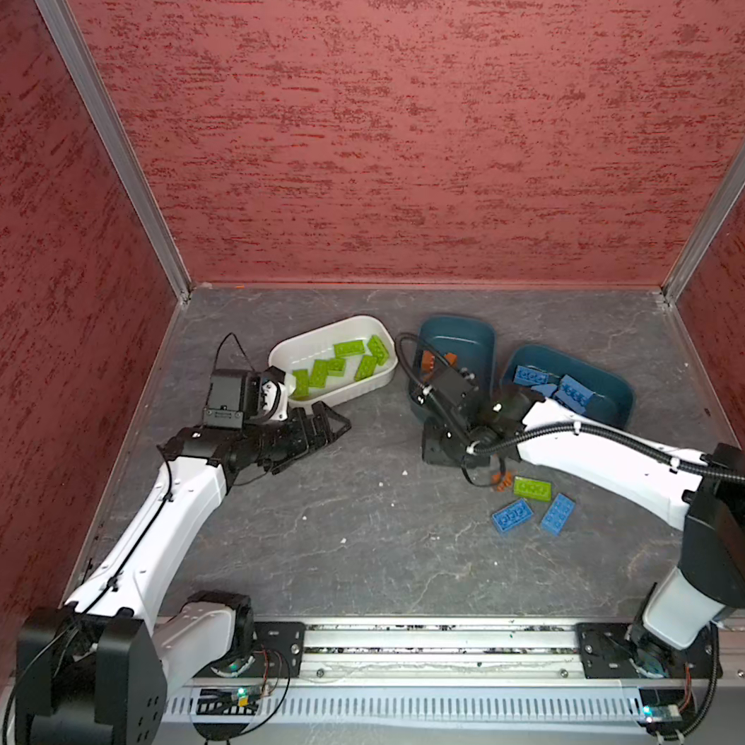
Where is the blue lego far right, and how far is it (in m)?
(560, 512), 0.875 m
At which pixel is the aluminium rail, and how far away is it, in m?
(338, 653), 0.765 m
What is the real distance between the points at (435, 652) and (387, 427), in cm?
38.8
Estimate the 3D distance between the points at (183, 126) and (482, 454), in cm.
82.6
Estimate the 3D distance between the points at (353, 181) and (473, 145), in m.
0.252
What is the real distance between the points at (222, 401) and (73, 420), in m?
0.399
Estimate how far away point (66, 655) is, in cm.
43.4
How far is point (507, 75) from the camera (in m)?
0.887
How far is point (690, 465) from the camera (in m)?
0.475
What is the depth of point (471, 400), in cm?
65.0
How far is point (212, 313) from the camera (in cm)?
119.3
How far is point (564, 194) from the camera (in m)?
1.085
